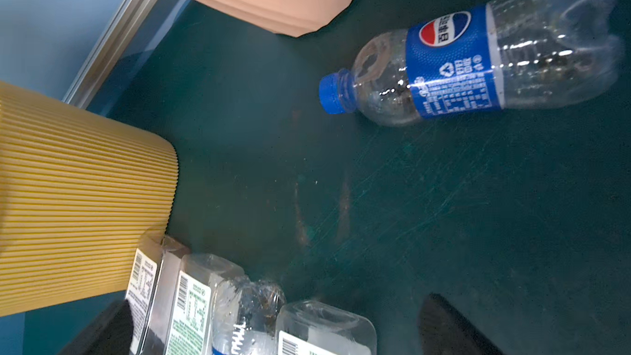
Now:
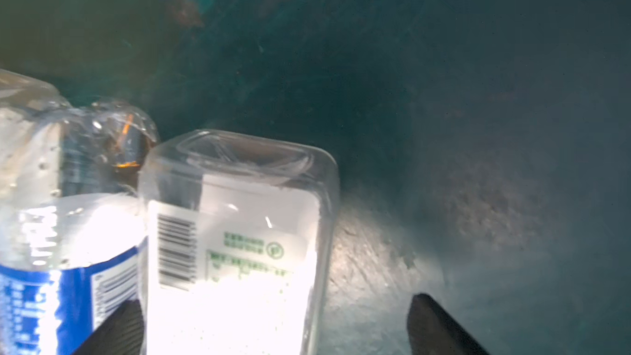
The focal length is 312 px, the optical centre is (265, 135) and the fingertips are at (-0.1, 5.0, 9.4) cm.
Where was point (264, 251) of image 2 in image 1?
out of view
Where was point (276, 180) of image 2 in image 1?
[334, 329]
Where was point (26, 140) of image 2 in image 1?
[234, 295]
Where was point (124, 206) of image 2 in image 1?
[267, 338]
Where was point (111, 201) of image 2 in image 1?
[262, 335]
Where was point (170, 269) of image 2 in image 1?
out of view
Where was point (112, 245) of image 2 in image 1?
[262, 353]
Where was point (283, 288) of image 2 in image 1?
out of view
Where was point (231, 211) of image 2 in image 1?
[314, 341]
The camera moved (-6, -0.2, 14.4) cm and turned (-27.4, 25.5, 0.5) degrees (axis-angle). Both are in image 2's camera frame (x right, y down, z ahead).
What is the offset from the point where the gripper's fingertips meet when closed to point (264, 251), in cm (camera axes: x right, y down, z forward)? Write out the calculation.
Match in image 1: out of view, so can't triangulate
Depth ~ 9.2 cm
Right of the camera ~ 0.0 cm
Down from the camera ~ 3.2 cm
From the fingertips = (right, down, depth) - fingertips = (0.0, 3.2, 9.2) - (-0.1, 5.0, 9.4) = (0.1, -1.8, -0.2) cm
Is that point where the fingertips would close? maybe
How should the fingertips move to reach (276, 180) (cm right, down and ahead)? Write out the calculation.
Match in image 1: (334, 329)
Lens distortion: small
With the camera's turn undone = (334, 329) rotated by (27.4, -25.5, -0.5) degrees = (191, 158)
Parallax in x = 191 - 276 = -85 px
Pixels from centre = 191 - 265 = -74 px
Depth = (focal length * move right - pixels from centre * move ahead) / parallax = (312 * (-6) - (-74) * 14.4) / (-85) = (-1872 - (-1065.6)) / (-85) = -806.4 / (-85) = 9.5 cm
Right of the camera = (x - centre x) * depth / focal length = (276 - 265) * 9.5 / 312 = 0.3 cm
Down from the camera = (y - centre y) * depth / focal length = (180 - 135) * 9.5 / 312 = 1.4 cm
From the fingertips = (right, down, depth) - fingertips = (0.3, 1.4, 9.5) - (-0.1, 5.0, 9.4) = (0.4, -3.6, 0.1) cm
Is that point where the fingertips would close? no
